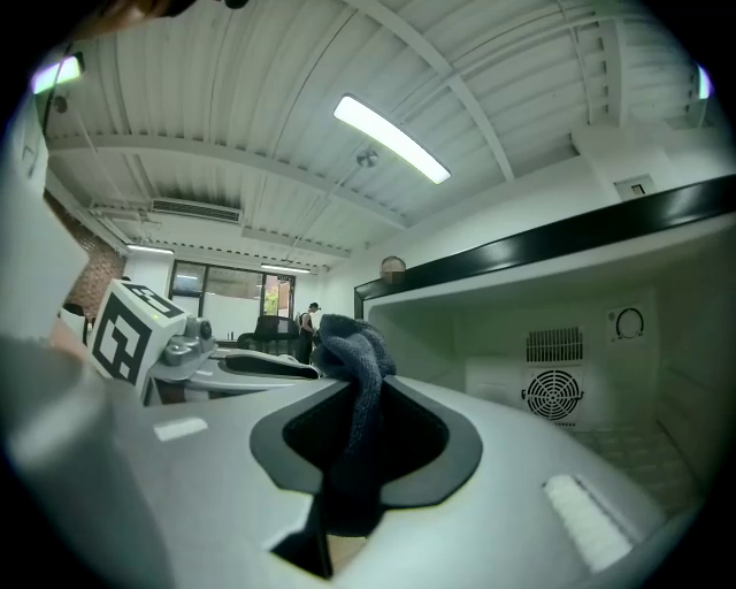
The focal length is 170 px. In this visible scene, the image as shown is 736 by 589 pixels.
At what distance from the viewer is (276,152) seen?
1.46m

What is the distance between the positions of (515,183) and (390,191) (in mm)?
1639

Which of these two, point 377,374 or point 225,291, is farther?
point 225,291

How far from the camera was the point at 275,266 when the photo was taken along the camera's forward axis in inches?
158.23

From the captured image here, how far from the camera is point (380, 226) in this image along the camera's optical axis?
10.147 ft

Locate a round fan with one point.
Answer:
[557, 395]

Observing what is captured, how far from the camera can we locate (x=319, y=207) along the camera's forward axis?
2519 mm

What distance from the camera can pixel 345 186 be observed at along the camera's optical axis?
214.5cm

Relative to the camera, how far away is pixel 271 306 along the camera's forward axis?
384.1 centimetres

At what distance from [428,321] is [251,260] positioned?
4818 mm

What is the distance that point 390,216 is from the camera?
2688mm

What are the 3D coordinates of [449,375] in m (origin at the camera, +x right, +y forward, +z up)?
(0.141, 0.281, -0.153)

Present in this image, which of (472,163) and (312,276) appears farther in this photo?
(312,276)

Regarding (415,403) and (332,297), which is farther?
(332,297)

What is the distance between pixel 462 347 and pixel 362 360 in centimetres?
28.0

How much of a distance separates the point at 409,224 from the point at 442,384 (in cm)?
305.9

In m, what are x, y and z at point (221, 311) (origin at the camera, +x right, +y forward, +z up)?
(-3.552, 3.360, -0.474)

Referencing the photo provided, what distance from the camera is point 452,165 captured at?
166.7 cm
